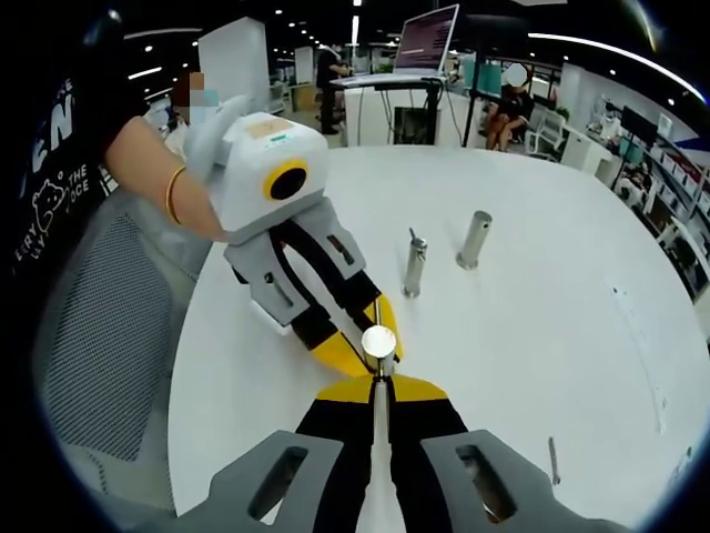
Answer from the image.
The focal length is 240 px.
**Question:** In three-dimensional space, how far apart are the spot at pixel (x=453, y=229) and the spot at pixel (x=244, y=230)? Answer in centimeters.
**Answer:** 25.3 centimeters

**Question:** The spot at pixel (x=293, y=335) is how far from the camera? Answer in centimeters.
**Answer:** 19.8 centimeters

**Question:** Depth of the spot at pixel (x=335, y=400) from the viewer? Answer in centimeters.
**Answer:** 8.2 centimeters

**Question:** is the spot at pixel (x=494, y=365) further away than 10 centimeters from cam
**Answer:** yes

